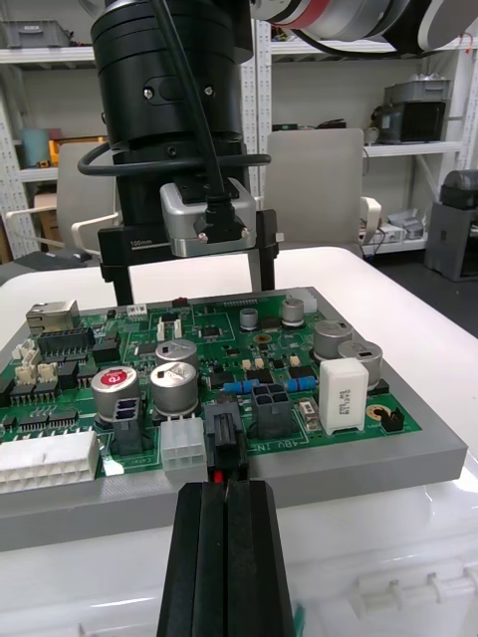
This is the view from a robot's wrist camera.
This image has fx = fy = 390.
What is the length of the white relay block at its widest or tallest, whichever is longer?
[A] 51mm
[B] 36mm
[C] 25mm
C

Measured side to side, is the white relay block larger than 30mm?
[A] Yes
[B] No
B

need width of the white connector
14mm

